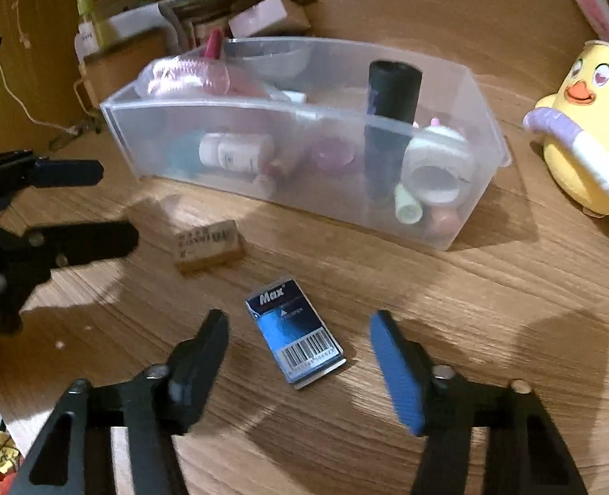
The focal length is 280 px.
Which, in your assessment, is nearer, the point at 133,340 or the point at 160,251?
the point at 133,340

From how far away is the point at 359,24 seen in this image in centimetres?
25.9

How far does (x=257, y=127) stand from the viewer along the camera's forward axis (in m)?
0.134

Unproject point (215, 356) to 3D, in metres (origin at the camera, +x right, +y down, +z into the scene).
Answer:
(-0.032, 0.039, 0.092)

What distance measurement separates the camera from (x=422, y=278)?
147 mm

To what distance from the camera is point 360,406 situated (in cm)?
10.8

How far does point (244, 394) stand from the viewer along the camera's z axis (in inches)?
4.45

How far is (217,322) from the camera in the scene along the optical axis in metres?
0.098

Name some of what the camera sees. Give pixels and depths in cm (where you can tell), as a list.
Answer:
- clear plastic bin [157,135]
- small tan printed block [207,247]: 15.1 cm
- black cylinder [390,98]: 11.5 cm

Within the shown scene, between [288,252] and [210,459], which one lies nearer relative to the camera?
[210,459]

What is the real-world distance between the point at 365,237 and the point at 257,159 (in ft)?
0.254

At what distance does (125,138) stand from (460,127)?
0.262 m

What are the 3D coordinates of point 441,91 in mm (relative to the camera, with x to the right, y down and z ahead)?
(124, -140, 205)

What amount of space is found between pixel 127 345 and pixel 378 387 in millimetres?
130

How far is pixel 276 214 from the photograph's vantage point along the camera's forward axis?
178 millimetres

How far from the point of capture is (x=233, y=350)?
0.126 m

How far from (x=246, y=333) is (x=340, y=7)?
35.9 cm

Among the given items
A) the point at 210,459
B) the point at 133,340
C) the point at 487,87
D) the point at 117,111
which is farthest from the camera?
the point at 487,87
